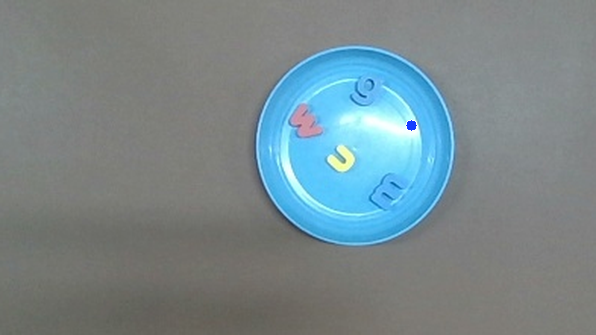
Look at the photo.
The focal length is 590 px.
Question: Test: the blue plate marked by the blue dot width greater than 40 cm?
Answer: No

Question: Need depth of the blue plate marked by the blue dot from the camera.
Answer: 60.0 cm

